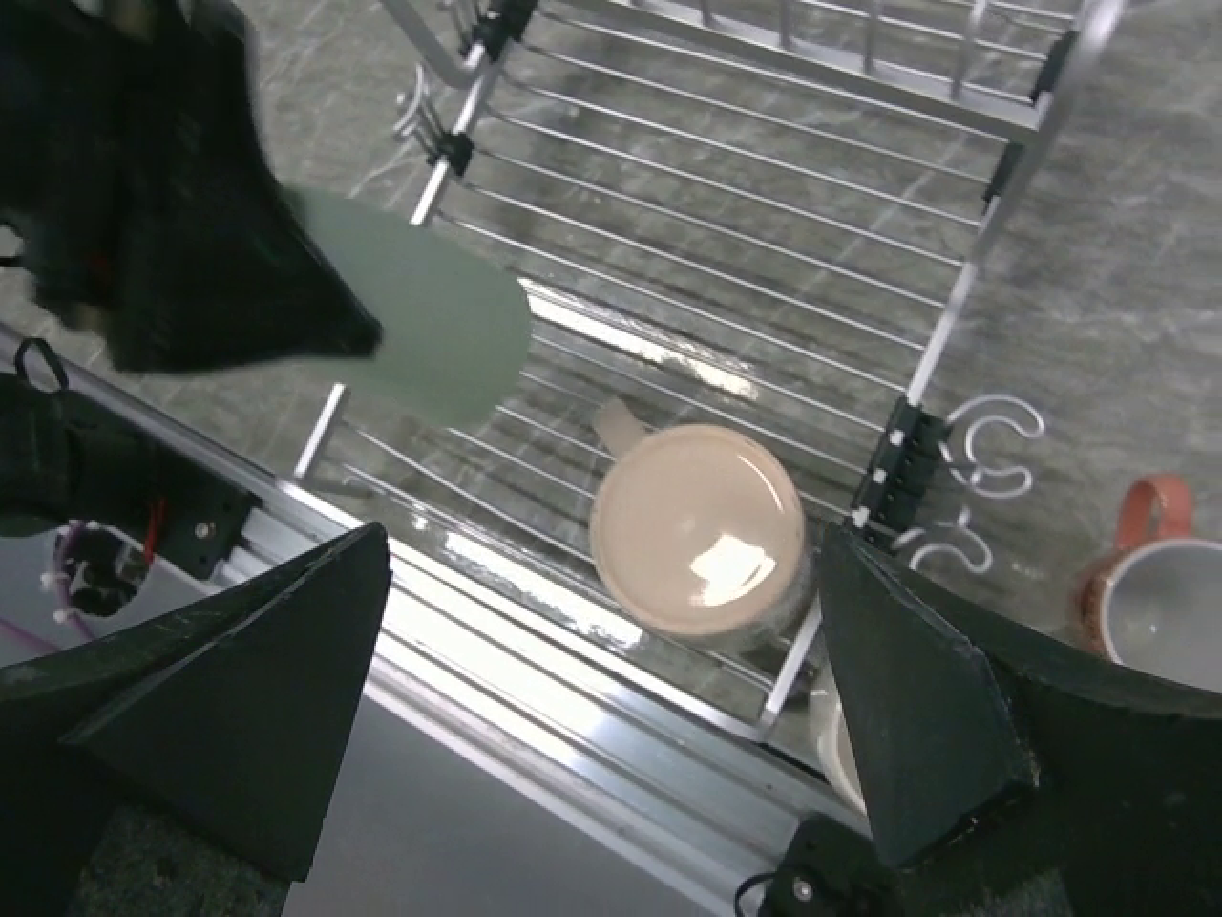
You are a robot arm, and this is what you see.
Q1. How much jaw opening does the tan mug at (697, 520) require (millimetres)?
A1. 76 millimetres

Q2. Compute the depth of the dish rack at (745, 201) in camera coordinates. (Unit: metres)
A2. 0.462 metres

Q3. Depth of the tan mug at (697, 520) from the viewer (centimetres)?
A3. 26.2 centimetres

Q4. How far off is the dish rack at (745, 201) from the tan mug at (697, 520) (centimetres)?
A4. 27.3 centimetres

